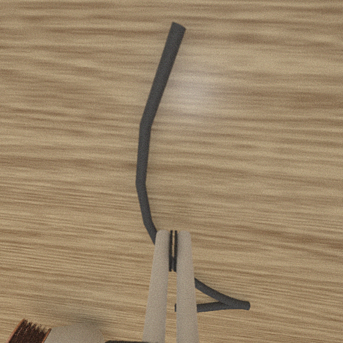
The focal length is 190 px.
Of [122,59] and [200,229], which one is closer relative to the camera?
[122,59]

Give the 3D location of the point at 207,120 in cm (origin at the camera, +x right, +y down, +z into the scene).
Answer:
(1.7, -2.4, 8.8)

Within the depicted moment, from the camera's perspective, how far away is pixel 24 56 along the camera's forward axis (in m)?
0.084

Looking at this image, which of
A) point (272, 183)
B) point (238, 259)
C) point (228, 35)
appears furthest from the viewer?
point (238, 259)

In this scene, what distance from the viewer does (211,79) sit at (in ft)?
0.265

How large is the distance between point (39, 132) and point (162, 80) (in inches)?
2.76

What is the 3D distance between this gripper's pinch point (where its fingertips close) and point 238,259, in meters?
0.052

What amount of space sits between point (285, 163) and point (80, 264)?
0.154 metres

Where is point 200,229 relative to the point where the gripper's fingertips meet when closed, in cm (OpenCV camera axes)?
(1.7, -0.2, 1.0)

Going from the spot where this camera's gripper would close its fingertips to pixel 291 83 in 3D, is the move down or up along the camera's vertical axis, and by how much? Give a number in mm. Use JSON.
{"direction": "up", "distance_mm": 74}

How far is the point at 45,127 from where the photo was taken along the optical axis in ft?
0.322

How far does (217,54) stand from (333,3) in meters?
0.041

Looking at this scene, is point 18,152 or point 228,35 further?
point 18,152

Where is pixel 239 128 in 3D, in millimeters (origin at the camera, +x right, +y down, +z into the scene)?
(31, -20, 89)

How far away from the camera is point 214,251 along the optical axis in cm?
12.6

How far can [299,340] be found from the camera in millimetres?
163

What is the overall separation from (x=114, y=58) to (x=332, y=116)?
0.096 m

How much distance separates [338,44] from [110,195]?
4.84 inches

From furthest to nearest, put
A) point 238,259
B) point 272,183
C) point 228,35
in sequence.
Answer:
point 238,259, point 272,183, point 228,35

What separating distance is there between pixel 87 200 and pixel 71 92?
0.201 feet

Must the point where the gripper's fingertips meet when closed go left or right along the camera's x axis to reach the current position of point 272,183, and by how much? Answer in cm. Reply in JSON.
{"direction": "right", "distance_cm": 5.1}

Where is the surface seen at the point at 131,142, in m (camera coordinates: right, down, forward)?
(-0.020, -0.014, 0.097)

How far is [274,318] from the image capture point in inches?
5.99

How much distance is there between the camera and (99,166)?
0.346ft

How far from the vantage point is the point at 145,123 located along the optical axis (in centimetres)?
8.6

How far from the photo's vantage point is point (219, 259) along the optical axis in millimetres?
128
